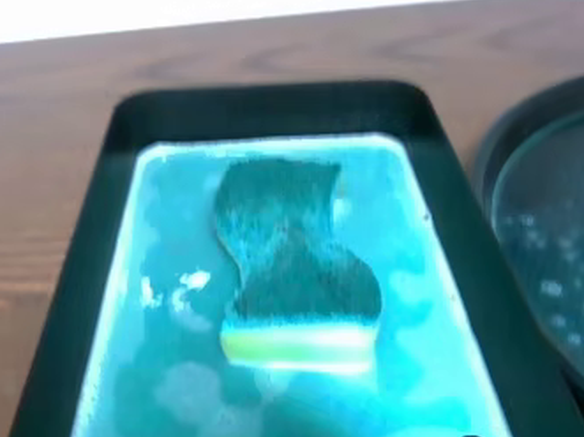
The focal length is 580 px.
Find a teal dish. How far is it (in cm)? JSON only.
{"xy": [76, 298], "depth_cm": 26.2}
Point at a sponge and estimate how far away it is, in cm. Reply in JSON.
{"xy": [295, 265], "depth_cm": 25.0}
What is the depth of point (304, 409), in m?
0.23
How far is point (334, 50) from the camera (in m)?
0.48
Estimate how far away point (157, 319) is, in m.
0.27
